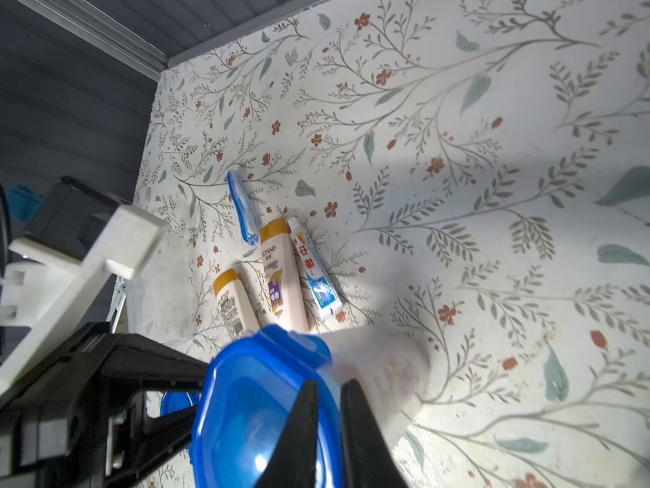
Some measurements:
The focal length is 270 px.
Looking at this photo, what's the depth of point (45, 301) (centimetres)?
12.7 cm.
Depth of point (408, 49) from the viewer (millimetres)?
Around 258 mm.
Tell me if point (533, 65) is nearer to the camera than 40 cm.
yes
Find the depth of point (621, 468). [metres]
It's roughly 0.151 m from the lens.
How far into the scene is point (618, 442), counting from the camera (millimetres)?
That's 152 mm.
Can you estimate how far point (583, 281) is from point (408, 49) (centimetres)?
About 23.2 cm, straight-line.
